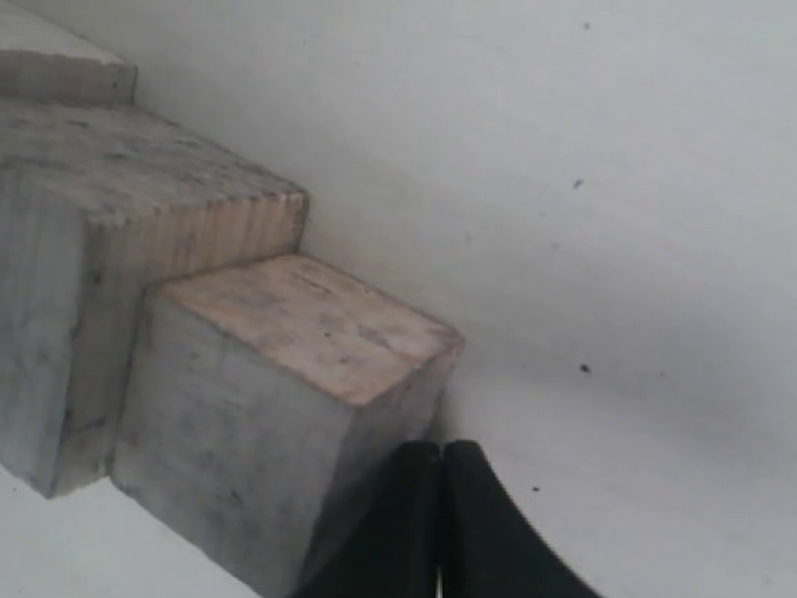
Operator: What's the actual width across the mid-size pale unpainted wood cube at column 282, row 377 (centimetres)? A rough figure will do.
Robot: ~4 centimetres
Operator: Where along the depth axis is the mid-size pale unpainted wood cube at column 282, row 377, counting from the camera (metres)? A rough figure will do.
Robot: ~0.10 metres
